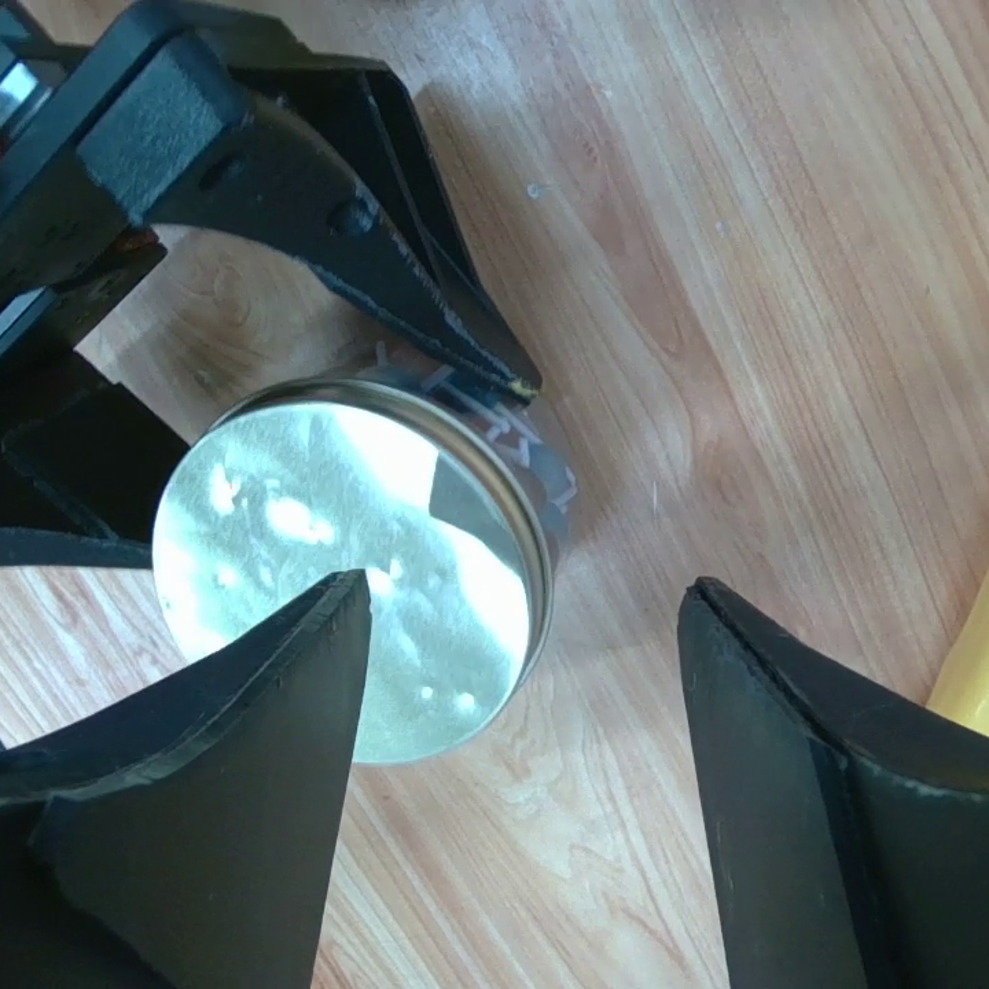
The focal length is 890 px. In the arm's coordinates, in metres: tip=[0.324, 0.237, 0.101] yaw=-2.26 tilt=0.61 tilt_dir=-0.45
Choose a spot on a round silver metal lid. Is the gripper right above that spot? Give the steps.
Round silver metal lid: pixel (341, 478)
Going straight down, the gripper lands at: (537, 550)
Error right in the image ~ -0.037 m
Error up in the image ~ 0.014 m
Image right, in the arm's axes = (cos(yaw), sin(yaw)) = (cos(-2.26), sin(-2.26)) = (-0.636, -0.772)
Image up, in the arm's axes = (-sin(yaw), cos(yaw)) = (0.772, -0.636)
Move = error right * image right + error up * image up = -0.037 * (-0.636, -0.772) + 0.014 * (0.772, -0.636) = (0.034, 0.020) m
New position = tip + move = (0.324, 0.237) + (0.034, 0.020) = (0.358, 0.257) m
Length of the move = sqrt(0.034**2 + 0.020**2) = 0.039 m
Lined up (within 0.02 m)? 0.039 >= 0.02, so no
